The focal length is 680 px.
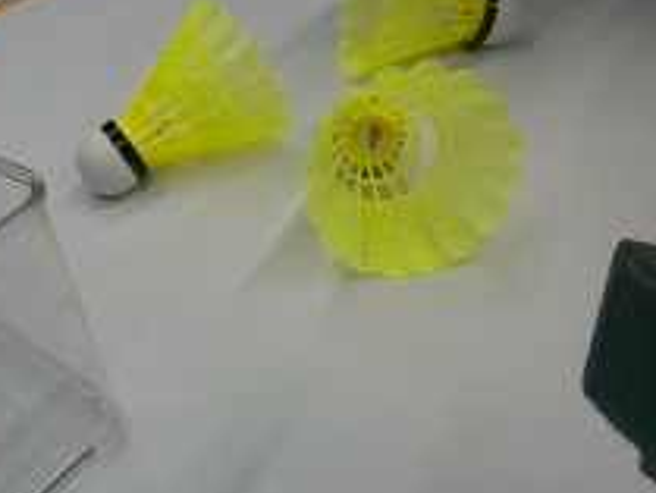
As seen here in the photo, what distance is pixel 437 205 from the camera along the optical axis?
23.6 cm

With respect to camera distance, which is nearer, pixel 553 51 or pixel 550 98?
pixel 550 98

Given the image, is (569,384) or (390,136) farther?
(390,136)

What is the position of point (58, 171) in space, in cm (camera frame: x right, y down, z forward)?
(-11.9, -3.4, 29.0)

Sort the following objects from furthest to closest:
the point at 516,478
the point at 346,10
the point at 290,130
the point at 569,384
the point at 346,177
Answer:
the point at 346,10 → the point at 290,130 → the point at 346,177 → the point at 569,384 → the point at 516,478

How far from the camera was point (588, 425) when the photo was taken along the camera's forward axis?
179mm

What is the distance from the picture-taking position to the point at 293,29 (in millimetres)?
394

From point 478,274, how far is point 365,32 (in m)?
0.15

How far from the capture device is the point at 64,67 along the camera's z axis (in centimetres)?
38.1

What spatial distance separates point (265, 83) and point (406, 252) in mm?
94

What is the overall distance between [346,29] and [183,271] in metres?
0.16

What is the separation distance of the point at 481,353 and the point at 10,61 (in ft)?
1.11

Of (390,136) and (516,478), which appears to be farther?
(390,136)

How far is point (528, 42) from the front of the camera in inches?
13.89

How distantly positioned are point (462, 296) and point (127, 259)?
0.12 m

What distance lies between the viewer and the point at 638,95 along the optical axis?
1.001ft

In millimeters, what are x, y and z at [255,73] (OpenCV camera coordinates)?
(-29, -67, 270)

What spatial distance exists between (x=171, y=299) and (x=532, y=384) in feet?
0.37

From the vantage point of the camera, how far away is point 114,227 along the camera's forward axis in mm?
256

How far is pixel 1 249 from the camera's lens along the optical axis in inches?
4.92

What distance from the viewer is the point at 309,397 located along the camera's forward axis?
18.8 cm

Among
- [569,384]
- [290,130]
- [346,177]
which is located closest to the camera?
[569,384]

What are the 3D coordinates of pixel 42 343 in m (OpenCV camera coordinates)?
(-0.065, 0.022, 0.147)
